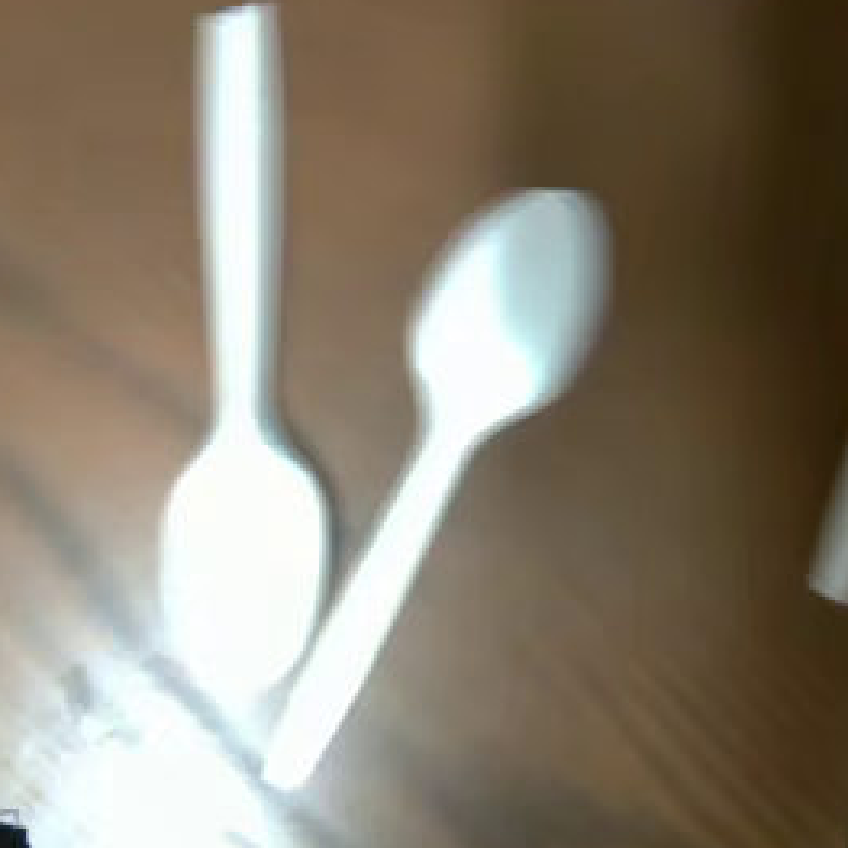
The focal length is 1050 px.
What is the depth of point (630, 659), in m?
0.278
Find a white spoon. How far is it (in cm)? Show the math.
Pixel: (504, 327)
Edge pixels: (296, 783), (565, 191)
Span in pixels = sqrt((565 - 296)**2 + (783 - 191)**2) = 650 px
Actual span ~ 17.0 cm
Distance from the camera = focal length * actual span / span in pixels = 1050 * 17.0 / 650 = 27.5 cm
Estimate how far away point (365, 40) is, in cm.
26.0
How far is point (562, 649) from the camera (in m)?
0.278
